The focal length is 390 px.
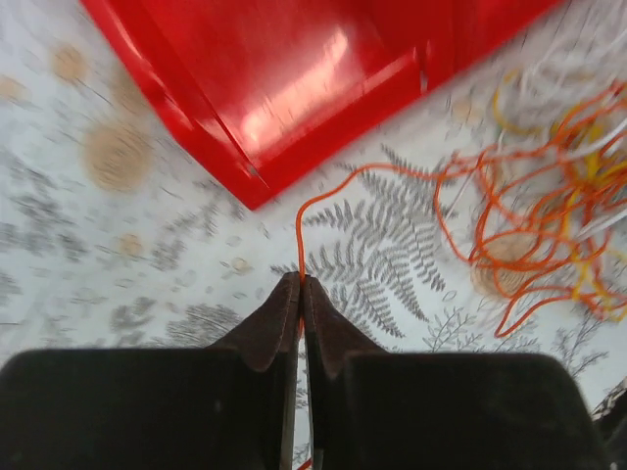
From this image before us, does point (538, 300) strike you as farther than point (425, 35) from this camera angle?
Yes

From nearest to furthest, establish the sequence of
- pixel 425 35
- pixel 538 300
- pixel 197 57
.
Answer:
1. pixel 425 35
2. pixel 197 57
3. pixel 538 300

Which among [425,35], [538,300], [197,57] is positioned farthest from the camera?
[538,300]

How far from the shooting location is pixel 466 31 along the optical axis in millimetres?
166

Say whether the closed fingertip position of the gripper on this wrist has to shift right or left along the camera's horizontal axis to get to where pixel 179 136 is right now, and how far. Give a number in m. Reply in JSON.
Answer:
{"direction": "left", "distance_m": 0.046}

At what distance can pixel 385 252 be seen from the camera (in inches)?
9.04

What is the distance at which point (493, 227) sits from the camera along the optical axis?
0.228 meters

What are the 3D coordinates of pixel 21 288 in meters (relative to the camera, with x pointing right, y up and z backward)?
(-0.172, -0.030, -0.229)

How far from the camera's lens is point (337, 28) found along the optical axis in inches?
8.15

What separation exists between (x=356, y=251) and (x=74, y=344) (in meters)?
0.183

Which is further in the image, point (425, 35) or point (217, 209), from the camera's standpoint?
point (217, 209)

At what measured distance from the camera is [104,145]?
0.217 meters

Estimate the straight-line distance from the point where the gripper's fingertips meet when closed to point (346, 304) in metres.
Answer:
0.092

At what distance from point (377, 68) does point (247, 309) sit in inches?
6.23

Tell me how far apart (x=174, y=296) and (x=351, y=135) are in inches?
5.50

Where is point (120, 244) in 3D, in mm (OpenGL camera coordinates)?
(-110, -3, -226)

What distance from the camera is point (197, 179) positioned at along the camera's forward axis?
221 millimetres

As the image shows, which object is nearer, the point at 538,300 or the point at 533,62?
the point at 533,62

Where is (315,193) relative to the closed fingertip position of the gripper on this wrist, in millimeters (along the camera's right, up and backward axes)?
(7, 44, -74)

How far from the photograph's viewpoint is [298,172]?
187 millimetres

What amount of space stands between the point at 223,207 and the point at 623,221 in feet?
0.789

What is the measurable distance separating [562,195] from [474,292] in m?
0.077

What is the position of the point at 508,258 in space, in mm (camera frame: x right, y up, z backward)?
(123, -12, -231)

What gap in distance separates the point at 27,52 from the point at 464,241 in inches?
10.60

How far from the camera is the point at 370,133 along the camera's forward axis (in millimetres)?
218

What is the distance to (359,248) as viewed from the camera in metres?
0.229

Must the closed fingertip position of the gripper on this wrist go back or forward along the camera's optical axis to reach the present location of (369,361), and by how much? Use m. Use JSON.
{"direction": "back", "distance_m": 0.116}
